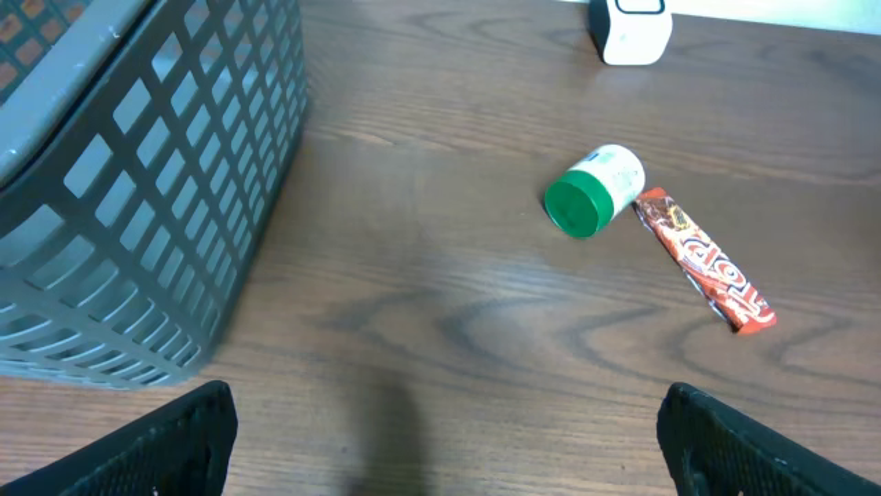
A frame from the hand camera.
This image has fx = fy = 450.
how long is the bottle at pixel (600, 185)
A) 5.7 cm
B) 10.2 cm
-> B
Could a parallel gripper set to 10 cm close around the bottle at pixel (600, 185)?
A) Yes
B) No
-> A
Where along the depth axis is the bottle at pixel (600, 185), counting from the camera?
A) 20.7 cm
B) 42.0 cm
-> B
